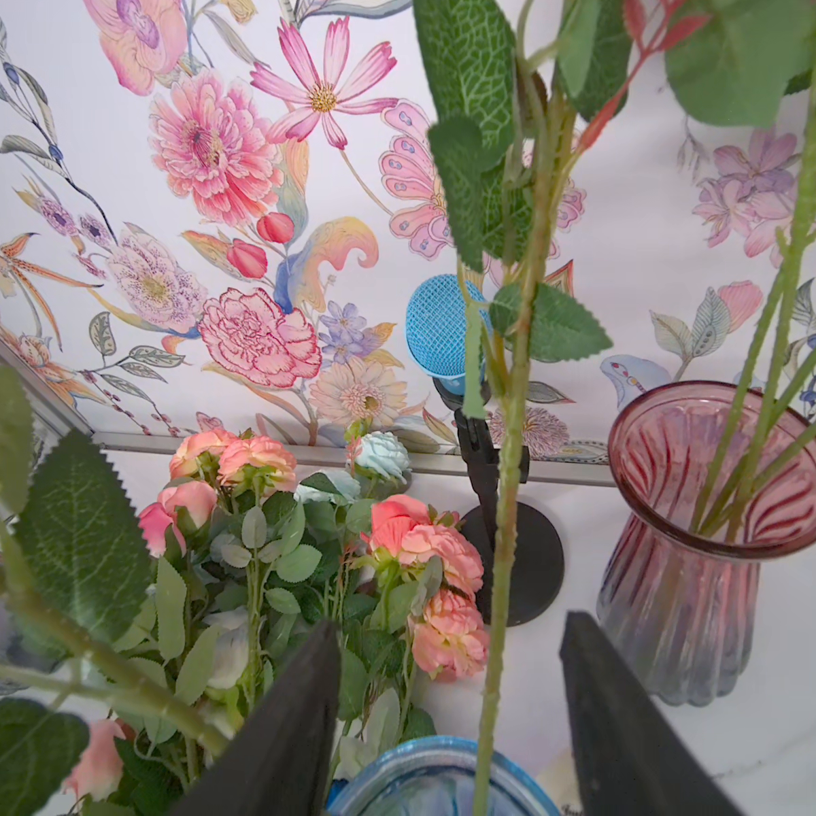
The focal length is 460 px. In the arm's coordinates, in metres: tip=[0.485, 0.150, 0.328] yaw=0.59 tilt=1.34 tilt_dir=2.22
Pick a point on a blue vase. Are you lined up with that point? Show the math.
Blue vase: at (440, 773)
Where the gripper would land if lowered vertically: (505, 771)
Offset right in the image ≈ -0.023 m
Offset up in the image ≈ 0.001 m
Image right, in the arm's axes = (cos(yaw), sin(yaw)) = (cos(0.59), sin(0.59)) = (0.831, 0.556)
Image up, in the arm's axes = (-sin(yaw), cos(yaw)) = (-0.556, 0.831)
Move = offset right × image right + offset up × image up = -0.023 × (0.831, 0.556) + 0.001 × (-0.556, 0.831) = (-0.020, -0.012) m
Target = tip + move = (0.485, 0.150) + (-0.020, -0.012) = (0.465, 0.138) m
Distance to move = √((-0.020)² + (-0.012)²) = 0.023 m
Lined up (within 0.02 m)? 0.023 ≥ 0.02, so no
